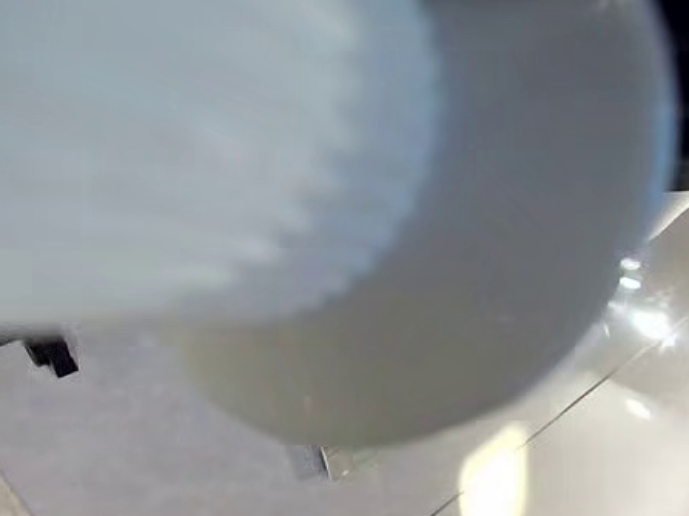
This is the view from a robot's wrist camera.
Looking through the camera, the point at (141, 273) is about 11.0 centimeters away.
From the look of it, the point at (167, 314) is 12.3 centimeters from the camera.
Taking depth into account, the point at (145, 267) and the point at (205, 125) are 3.6 centimeters apart.
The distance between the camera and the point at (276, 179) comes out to 10.9 centimeters.
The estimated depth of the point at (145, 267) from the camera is 11.0 centimeters.
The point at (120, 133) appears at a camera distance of 10.6 centimeters.
